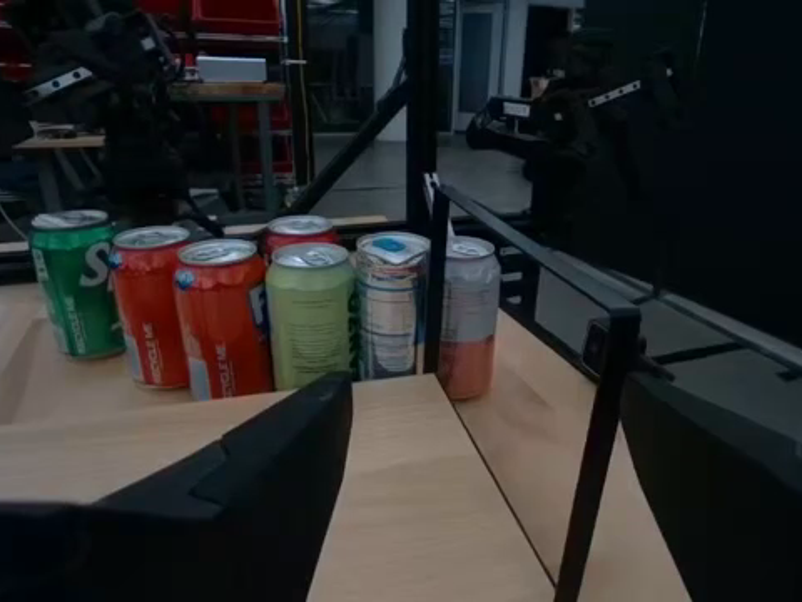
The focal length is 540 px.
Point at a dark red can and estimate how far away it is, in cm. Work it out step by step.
Location: (299, 228)
Endpoints: (265, 241), (333, 224)
Size in pixels = √((333 - 265)² + (241 - 224)²) = 70 px
Real size ≈ 5.9 cm
Distance = focal length · real size / size in pixels = 540 · 5.9 / 70 = 45.5 cm
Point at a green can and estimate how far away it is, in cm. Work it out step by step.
Location: (69, 233)
Endpoints: (69, 211), (83, 357)
Size in pixels = √((83 - 69)² + (357 - 211)²) = 147 px
Real size ≈ 12.7 cm
Distance = focal length · real size / size in pixels = 540 · 12.7 / 147 = 46.7 cm
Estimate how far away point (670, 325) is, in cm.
264.1
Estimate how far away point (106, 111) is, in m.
0.523
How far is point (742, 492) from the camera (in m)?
0.071
